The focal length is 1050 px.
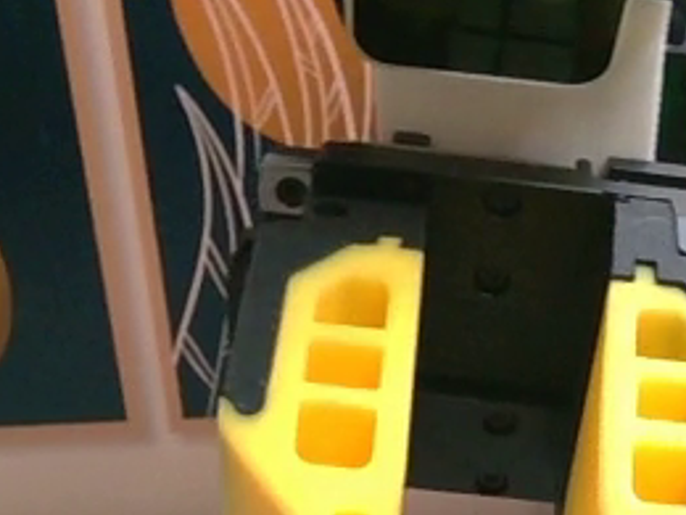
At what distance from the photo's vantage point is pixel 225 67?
29.19 inches

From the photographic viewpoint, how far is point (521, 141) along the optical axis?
0.193m

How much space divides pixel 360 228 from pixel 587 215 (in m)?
0.039

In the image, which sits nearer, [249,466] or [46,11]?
[249,466]

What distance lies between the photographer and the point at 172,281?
787mm

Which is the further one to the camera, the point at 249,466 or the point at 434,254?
the point at 434,254

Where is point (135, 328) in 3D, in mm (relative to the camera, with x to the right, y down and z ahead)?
(-150, 54, 798)

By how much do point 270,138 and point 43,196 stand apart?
16.7 cm

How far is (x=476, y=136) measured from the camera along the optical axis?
194mm

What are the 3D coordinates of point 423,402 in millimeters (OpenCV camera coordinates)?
(15, 27, 196)

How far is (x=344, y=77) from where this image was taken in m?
0.735

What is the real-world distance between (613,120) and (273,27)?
567mm

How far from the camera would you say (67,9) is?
0.743 m

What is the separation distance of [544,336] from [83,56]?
616 mm

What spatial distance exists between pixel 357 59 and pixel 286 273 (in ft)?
1.926

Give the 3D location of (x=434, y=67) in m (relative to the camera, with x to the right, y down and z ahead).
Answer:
(0.015, -0.031, 0.174)

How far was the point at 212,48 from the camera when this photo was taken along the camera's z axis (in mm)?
739

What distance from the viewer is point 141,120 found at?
2.486 feet

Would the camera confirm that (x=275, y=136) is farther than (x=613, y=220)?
Yes

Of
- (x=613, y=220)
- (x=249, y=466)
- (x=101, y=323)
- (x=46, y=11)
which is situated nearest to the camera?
(x=249, y=466)

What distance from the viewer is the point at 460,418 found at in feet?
0.644

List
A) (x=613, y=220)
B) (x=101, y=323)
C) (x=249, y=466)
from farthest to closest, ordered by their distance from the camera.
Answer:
(x=101, y=323), (x=613, y=220), (x=249, y=466)

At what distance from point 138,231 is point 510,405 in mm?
613
